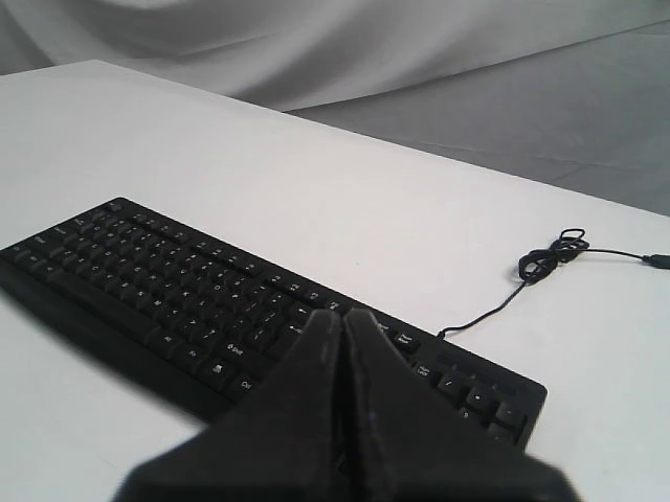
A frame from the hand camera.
fingertips to the keyboard near (179, 294), forward component along the approach axis only?
A) 13.0cm B) 6.7cm C) 25.3cm D) 49.2cm
C
Q: lateral offset of the keyboard near (179, 294) from the end effector's fingertips.
A) 11.7cm right B) 11.7cm left
B
